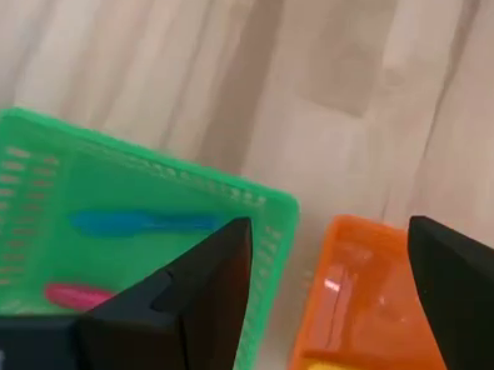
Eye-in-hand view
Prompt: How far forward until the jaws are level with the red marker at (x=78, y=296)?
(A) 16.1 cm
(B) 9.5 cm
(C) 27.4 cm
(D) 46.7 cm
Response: (B)

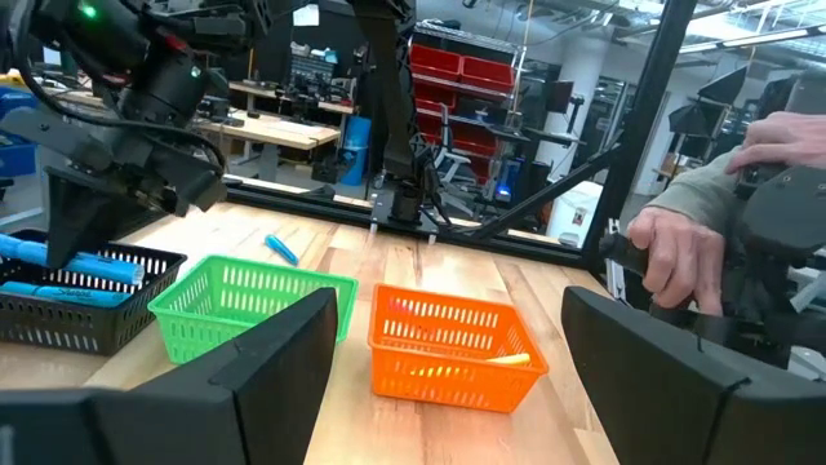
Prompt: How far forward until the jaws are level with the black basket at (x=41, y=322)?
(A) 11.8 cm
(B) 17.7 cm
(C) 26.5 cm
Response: (B)

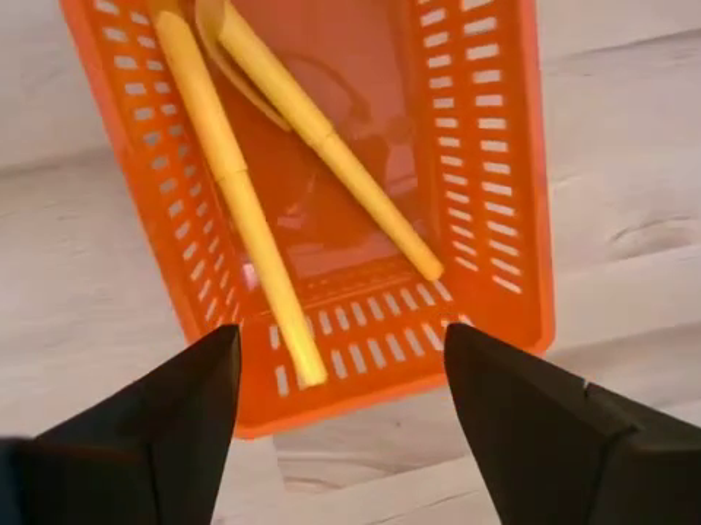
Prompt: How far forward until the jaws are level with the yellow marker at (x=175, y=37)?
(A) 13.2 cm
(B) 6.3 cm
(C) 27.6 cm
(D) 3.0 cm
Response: (B)

